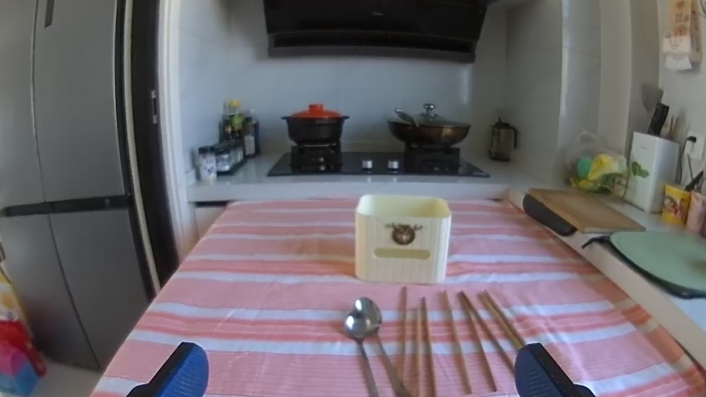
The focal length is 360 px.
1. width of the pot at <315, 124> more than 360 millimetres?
nope
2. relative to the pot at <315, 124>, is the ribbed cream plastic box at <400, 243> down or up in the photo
down
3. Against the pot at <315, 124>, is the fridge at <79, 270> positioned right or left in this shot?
left
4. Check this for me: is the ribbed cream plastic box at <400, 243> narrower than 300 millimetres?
yep
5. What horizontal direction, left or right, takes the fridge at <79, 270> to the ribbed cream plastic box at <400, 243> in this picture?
right
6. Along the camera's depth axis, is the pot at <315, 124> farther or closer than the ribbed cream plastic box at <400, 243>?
farther
